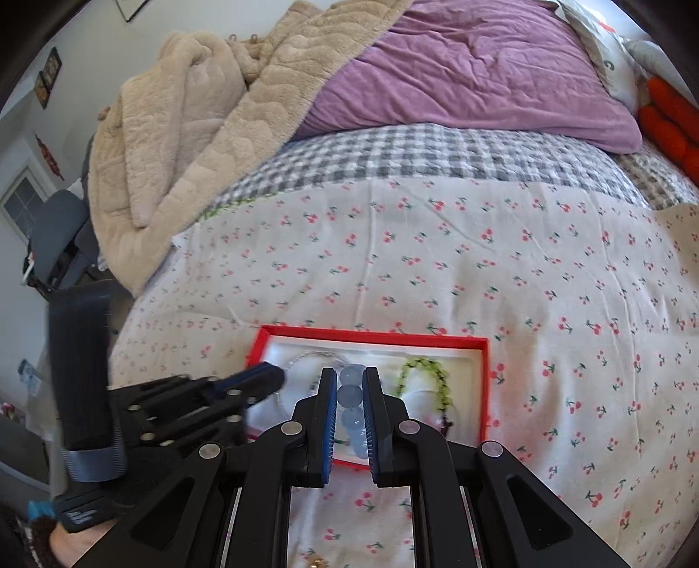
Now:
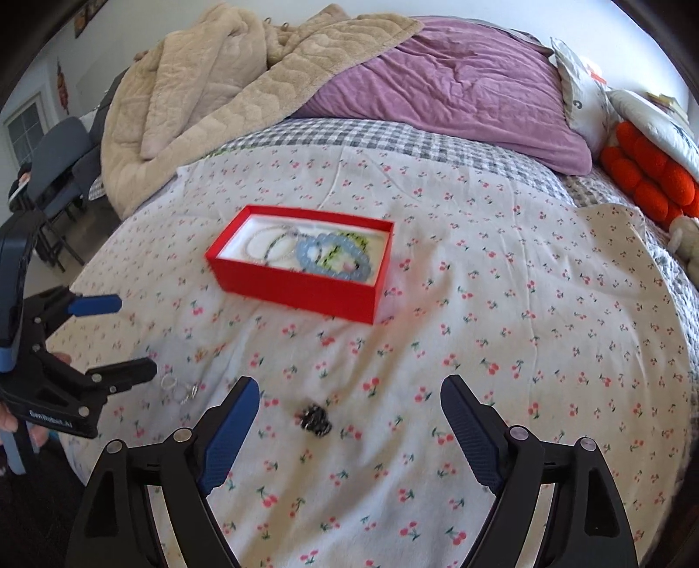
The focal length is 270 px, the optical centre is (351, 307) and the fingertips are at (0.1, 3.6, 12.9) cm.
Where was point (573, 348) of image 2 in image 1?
[671, 434]
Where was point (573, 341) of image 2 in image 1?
[672, 427]
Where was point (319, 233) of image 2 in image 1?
[380, 360]
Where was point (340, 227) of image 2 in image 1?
[411, 351]
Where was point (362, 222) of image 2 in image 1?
[442, 342]
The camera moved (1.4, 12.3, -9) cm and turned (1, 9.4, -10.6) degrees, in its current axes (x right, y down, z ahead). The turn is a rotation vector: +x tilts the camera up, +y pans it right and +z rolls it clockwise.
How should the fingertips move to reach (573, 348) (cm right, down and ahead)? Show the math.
Match in image 1: (671, 434)
Lens distortion: too large to triangulate
Depth: about 20.8 cm
Right of the camera: about 23.3 cm
Down from the camera: about 4.3 cm
Offset = (right, down, depth) - fingertips = (23.3, 4.3, 20.8) - (0.1, 3.6, 12.9) = (23.2, 0.7, 7.9) cm
Would closing now pinch that exact spot? no
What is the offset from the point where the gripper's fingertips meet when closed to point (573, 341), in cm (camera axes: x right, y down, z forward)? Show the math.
Match in image 1: (672, 427)
Lens distortion: too large to triangulate
Depth: about 21.1 cm
Right of the camera: about 23.5 cm
Down from the camera: about 3.7 cm
Offset = (right, down, depth) - fingertips = (23.5, 3.7, 21.1) - (0.1, 3.6, 12.9) = (23.4, 0.1, 8.2) cm
Would closing now pinch that exact spot? no
